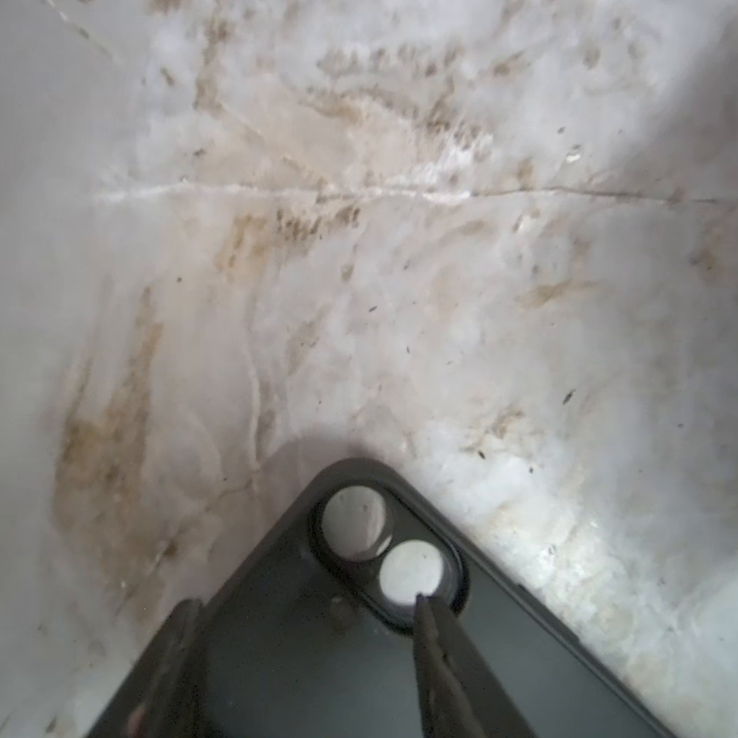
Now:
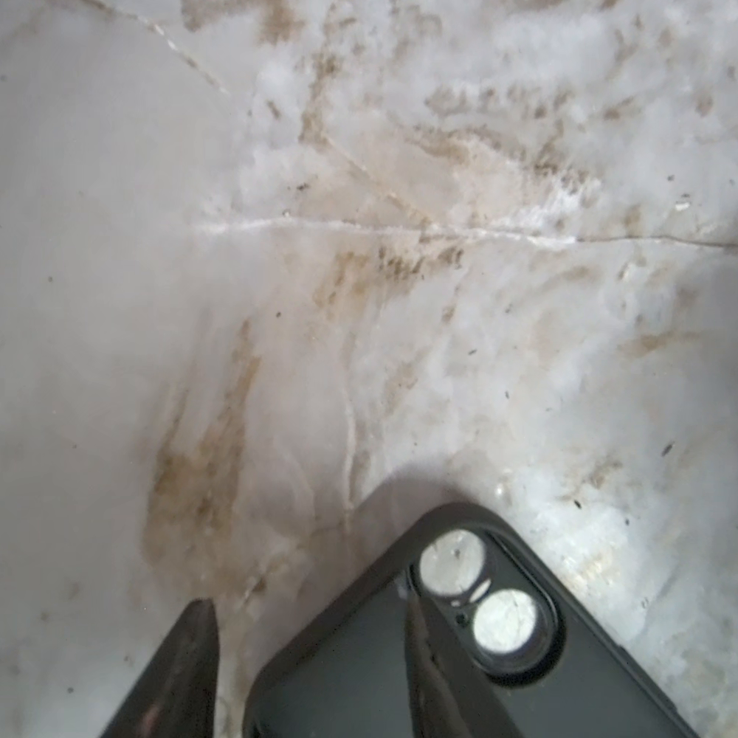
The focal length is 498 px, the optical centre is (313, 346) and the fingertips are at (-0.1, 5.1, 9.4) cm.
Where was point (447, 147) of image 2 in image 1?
[340, 107]
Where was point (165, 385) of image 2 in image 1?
[69, 354]
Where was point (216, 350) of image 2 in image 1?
[119, 317]
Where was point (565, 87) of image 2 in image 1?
[455, 44]
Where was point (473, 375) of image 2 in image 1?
[374, 331]
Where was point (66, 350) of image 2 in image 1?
out of view
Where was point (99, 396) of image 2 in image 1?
[4, 368]
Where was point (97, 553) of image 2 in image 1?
[6, 525]
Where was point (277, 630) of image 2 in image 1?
[189, 592]
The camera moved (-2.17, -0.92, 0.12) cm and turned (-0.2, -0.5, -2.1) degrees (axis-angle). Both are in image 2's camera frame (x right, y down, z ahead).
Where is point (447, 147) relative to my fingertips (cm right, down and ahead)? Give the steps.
Match in image 1: (340, 107)
Lens distortion: small
Corrected for the turn = (340, 107) rotated by (0.2, 0.5, 2.1) degrees = (353, 106)
Shift in x = 353 − 447 = -94 px
Pixels from centre = 353 − 313 = 40 px
Depth = (focal length × move right − pixels from centre × move ahead) ÷ shift = (498 × (-2.17) − 40 × 0.12) ÷ (-94) = (-1080.66 − 4.8) ÷ (-94) = -1085.46 ÷ (-94) = 11.5 cm
Right of the camera ≈ 3.1 cm
Down from the camera ≈ -4.3 cm
Offset = (right, down, depth) − fingertips = (3.1, -4.3, 11.5) − (-0.1, 5.1, 9.4) = (3.2, -9.4, 2.1) cm
Between the fingers? no
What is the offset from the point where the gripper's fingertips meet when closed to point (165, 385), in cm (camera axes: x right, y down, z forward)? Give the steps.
Match in image 1: (69, 354)
Lens distortion: small
Corrected for the turn = (69, 354) rotated by (0.2, 0.5, 2.1) degrees = (74, 343)
Shift in x = 74 − 165 = -91 px
Pixels from centre = 74 − 313 = -239 px
Depth = (focal length × move right − pixels from centre × move ahead) ÷ shift = (498 × (-2.17) − (-239) × 0.12) ÷ (-91) = (-1080.66 − (-28.68)) ÷ (-91) = -1051.98 ÷ (-91) = 11.6 cm
Right of the camera = (x − centre x) × depth ÷ focal length = (165 − 313) × 11.6 ÷ 498 = -3.4 cm
Down from the camera = (y − centre y) × depth ÷ focal length = (385 − 346) × 11.6 ÷ 498 = 0.9 cm
Offset = (right, down, depth) − fingertips = (-3.4, 0.9, 11.6) − (-0.1, 5.1, 9.4) = (-3.3, -4.2, 2.2) cm
Between the fingers? no
